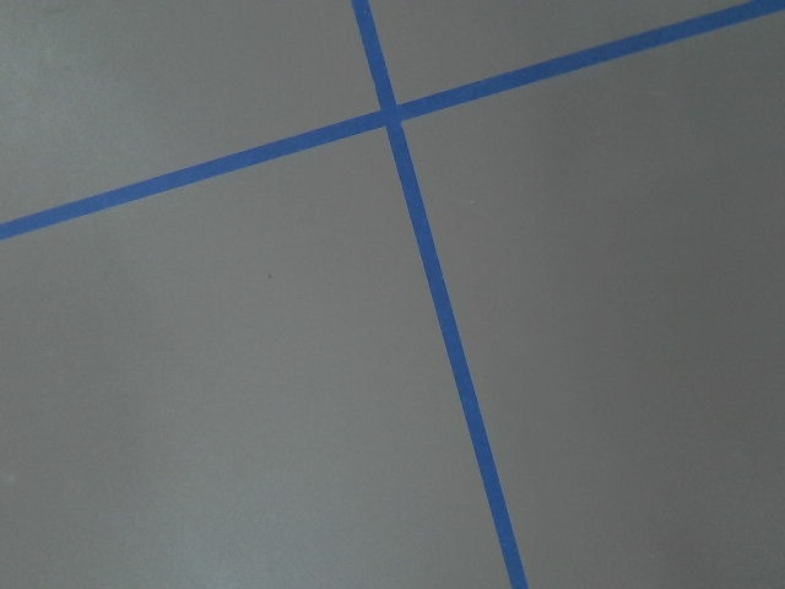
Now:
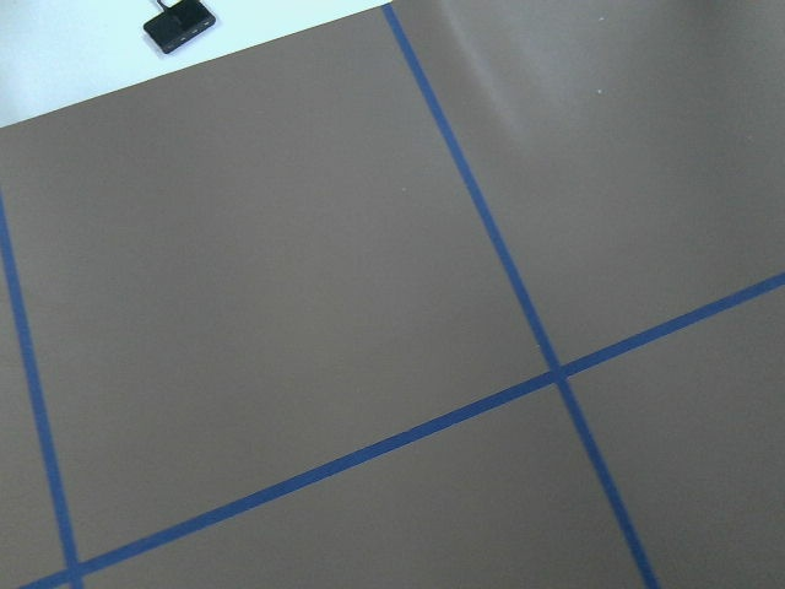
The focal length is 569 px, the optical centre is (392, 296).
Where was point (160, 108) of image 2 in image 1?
out of view
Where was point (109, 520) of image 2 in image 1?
[420, 59]
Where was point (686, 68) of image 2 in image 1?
out of view
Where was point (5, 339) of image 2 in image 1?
out of view
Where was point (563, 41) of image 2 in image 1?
out of view
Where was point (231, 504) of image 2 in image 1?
[576, 54]
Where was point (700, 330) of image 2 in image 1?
out of view
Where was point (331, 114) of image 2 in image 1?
out of view
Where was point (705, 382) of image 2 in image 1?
out of view
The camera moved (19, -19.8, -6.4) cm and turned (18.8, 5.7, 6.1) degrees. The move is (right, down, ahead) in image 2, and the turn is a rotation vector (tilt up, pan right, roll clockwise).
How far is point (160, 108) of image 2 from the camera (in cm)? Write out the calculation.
Same point in image 1: out of view, so can't triangulate
Estimated depth ≈ 53.3 cm
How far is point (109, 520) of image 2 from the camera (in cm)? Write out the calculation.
Same point in image 1: (420, 59)
Lens distortion: small
With the camera's turn undone = (420, 59) rotated by (-18.8, -5.7, -6.1) degrees = (349, 259)
Parallax in y = 259 − 520 = -261 px
Pixels from centre = 259 − 296 = -37 px
Depth = (focal length × move down − pixels from centre × move ahead) / parallax = (569 × (-19.8) − (-37) × (-6.4)) / (-261) = (-11266.2 − 236.8) / (-261) = -11503 / (-261) = 44.1 cm
